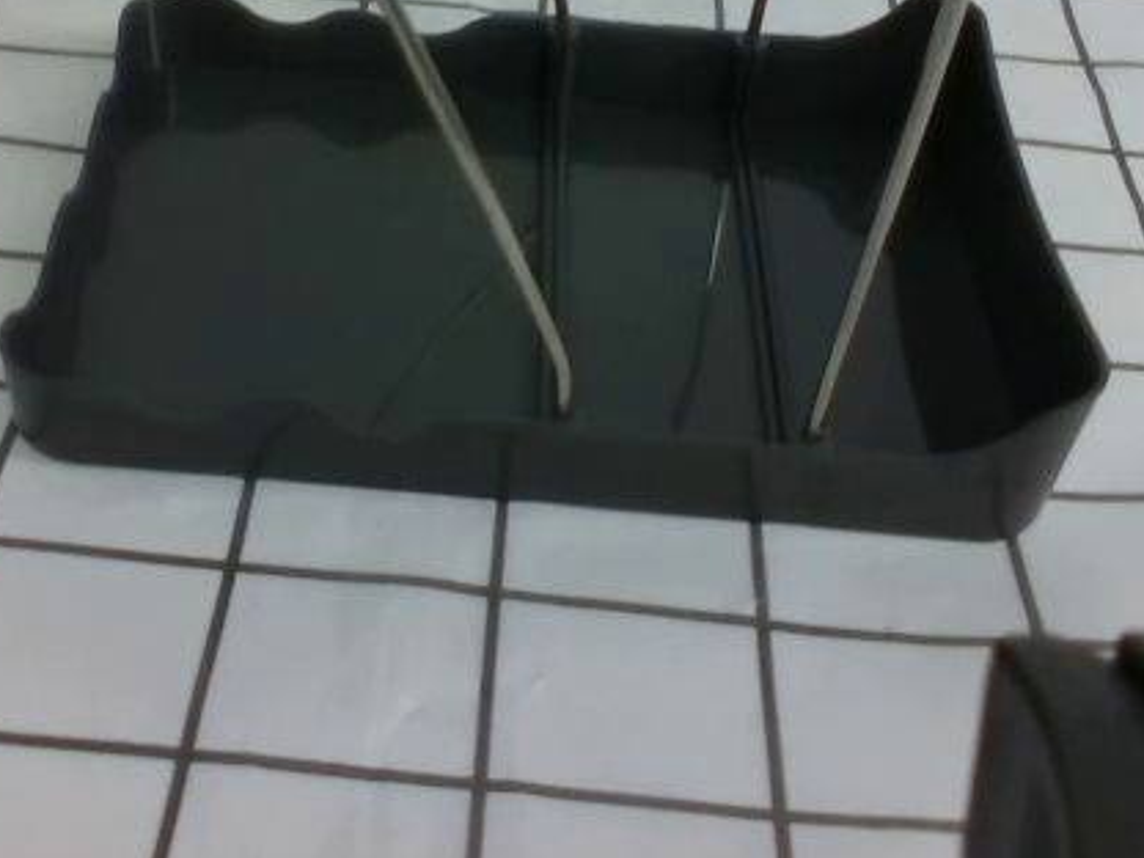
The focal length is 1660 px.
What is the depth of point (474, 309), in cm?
35.4
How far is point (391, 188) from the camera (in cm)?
38.2
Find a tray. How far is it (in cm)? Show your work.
Position in the image: (273, 298)
Opposite edges: (74, 188), (1063, 274)
Apparent span = sqrt((1063 - 74)**2 + (274 - 188)**2) = 993 px
Real span ~ 20.7 cm
Depth = focal length * real span / apparent span = 1660 * 20.7 / 993 = 34.6 cm
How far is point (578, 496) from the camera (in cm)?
30.7
